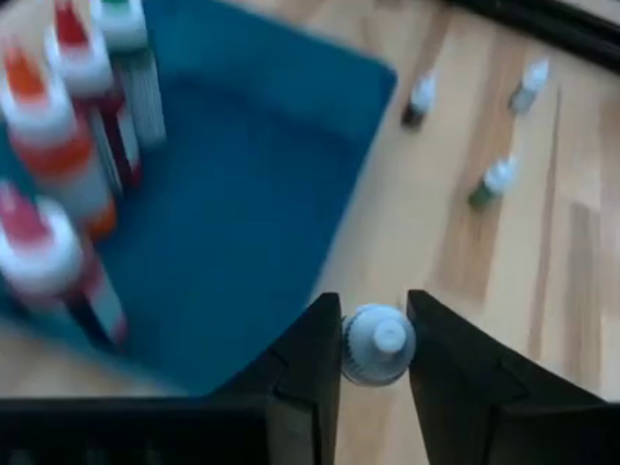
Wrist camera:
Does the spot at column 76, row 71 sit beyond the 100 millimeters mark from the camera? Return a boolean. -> true
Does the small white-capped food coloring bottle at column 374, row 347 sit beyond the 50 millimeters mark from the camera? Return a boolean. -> true
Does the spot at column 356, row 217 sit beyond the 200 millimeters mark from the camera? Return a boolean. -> true
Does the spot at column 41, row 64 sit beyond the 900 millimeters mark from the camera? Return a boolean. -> false
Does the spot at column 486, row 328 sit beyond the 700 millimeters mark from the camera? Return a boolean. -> false
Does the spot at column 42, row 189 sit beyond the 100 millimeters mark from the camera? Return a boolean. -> true
